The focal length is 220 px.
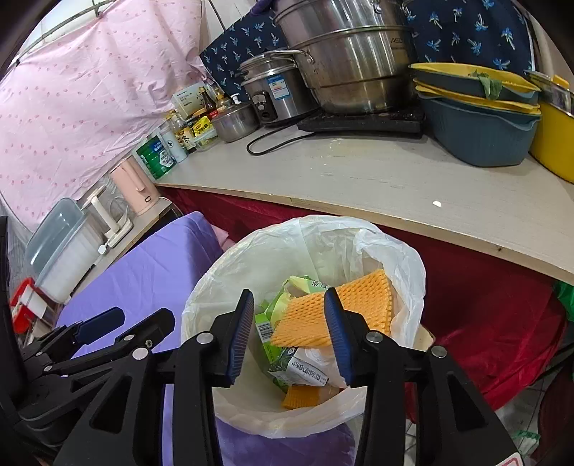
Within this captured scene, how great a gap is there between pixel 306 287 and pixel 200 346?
0.733ft

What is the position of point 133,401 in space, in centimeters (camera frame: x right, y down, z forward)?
(-4.7, 4.9, 4.1)

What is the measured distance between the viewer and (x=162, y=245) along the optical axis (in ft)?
1.466

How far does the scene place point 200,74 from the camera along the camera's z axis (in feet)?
3.050

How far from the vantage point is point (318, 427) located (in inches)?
4.41

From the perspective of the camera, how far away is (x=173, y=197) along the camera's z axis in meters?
0.934

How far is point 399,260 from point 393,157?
209 millimetres

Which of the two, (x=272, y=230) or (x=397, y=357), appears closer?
(x=397, y=357)

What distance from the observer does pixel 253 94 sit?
0.587 metres

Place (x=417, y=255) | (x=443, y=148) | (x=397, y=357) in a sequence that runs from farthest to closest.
(x=443, y=148), (x=417, y=255), (x=397, y=357)

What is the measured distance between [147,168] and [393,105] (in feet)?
3.259

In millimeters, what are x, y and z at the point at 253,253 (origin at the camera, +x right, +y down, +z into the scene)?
(-49, 18, 310)

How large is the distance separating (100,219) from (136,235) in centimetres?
22.4

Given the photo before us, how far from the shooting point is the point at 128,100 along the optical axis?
27.52 inches

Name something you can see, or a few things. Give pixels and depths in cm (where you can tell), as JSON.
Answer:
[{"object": "white liner", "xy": [316, 229], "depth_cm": 27.9}, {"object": "orange foam net", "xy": [347, 305]}]

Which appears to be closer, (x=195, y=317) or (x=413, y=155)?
(x=195, y=317)

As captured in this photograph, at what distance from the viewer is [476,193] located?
195 millimetres

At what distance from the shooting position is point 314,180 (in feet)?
1.087
